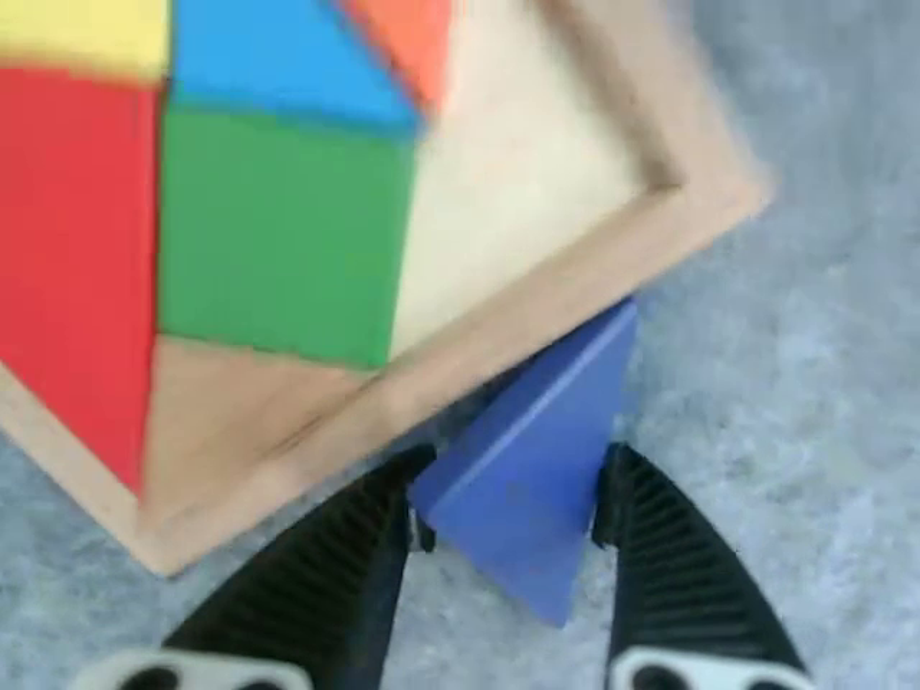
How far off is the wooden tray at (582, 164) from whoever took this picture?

Approx. 9.0 cm.

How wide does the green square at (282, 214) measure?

Approx. 3.2 cm.

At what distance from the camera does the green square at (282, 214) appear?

Approx. 8.5 cm.

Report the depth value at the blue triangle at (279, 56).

Approx. 7.8 cm.

